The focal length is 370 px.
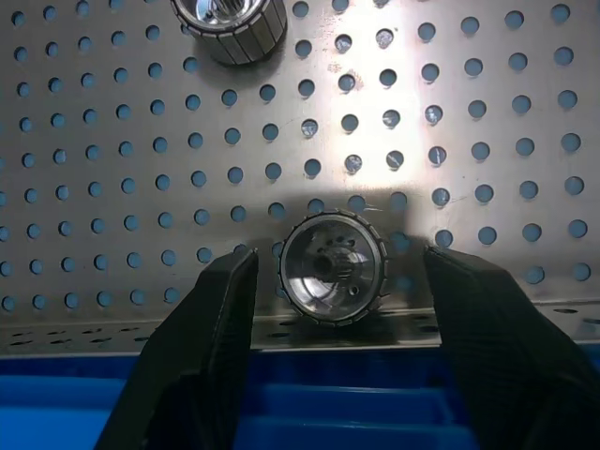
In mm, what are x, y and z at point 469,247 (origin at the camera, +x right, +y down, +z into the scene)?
(62, 8, 137)

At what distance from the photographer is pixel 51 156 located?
6.40 inches

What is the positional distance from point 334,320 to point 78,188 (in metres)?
0.12

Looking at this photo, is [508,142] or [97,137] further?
[97,137]

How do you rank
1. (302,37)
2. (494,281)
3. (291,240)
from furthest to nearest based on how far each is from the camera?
(302,37), (291,240), (494,281)

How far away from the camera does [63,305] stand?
16.2 centimetres

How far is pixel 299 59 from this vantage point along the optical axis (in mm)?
145

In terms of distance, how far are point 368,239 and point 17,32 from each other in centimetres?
17.9

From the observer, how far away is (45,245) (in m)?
0.16

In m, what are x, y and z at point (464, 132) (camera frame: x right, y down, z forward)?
(0.060, -0.035, 0.137)

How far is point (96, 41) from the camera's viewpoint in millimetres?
159

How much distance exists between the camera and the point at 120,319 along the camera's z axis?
15.8cm

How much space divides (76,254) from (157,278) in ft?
0.13

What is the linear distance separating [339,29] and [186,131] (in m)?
0.07

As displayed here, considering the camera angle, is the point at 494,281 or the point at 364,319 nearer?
the point at 494,281

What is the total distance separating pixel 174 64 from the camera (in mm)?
153

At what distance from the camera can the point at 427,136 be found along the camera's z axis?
0.14 m

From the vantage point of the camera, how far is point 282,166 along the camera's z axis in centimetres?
14.7

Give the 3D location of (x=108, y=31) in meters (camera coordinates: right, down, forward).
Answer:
(-0.083, -0.084, 0.158)

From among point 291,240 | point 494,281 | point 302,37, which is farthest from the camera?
point 302,37

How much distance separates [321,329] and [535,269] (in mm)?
81
